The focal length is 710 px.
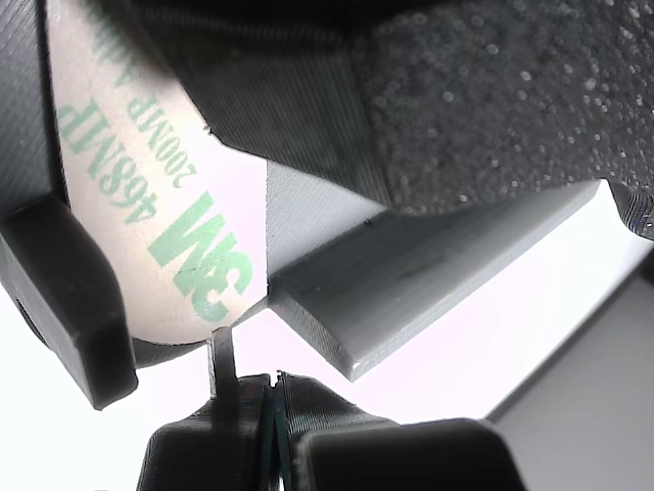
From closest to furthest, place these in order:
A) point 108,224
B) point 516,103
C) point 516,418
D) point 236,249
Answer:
point 516,103 → point 108,224 → point 236,249 → point 516,418

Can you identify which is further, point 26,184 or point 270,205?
point 270,205

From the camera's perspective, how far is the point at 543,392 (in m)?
0.785

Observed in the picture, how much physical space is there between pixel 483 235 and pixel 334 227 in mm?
32

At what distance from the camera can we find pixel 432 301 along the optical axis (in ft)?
0.417

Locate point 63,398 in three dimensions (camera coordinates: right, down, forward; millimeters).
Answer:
(-59, 29, 139)

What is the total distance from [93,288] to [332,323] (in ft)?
0.189

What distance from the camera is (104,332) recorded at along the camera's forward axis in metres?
0.065

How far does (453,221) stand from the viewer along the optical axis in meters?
0.141

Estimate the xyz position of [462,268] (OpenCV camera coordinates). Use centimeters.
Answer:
(2.4, 0.1, 13.4)

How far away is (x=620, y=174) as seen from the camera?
6.9cm

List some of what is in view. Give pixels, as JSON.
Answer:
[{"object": "film", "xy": [173, 205]}]

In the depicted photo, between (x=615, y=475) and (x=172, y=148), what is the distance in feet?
2.574

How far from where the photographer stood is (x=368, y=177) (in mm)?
65

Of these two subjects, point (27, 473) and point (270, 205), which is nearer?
point (270, 205)

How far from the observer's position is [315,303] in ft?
0.396

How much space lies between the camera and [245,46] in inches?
2.09
